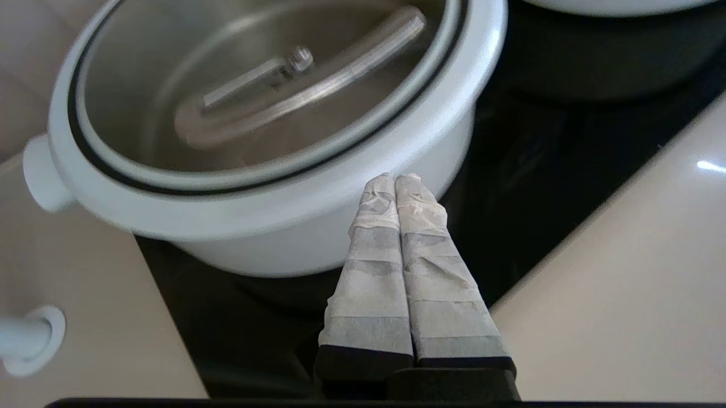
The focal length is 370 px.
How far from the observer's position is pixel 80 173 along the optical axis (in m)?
0.22

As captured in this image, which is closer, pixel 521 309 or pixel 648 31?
pixel 521 309

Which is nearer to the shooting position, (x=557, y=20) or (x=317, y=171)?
(x=317, y=171)

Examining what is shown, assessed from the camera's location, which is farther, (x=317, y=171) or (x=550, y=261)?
(x=550, y=261)

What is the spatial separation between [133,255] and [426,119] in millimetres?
307

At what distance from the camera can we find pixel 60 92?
0.27 metres

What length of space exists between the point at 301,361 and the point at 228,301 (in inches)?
3.27

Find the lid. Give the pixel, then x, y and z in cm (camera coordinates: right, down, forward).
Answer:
(142, 73), at (-19.8, -12.1, 32.8)

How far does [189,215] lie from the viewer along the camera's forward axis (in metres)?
0.20

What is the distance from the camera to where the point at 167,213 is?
0.656 ft

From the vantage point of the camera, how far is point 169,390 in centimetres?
28.5

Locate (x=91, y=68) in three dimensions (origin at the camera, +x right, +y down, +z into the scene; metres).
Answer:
(-0.205, -0.106, 0.276)

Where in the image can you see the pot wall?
[273,237]

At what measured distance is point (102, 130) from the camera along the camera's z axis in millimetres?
258

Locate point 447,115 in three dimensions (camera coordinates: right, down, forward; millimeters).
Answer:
(46, -51, 199)

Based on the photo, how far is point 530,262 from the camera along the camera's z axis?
11.25 inches

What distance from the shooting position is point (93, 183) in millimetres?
217

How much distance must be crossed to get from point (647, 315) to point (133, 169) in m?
0.35

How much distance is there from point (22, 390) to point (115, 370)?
8.2 centimetres
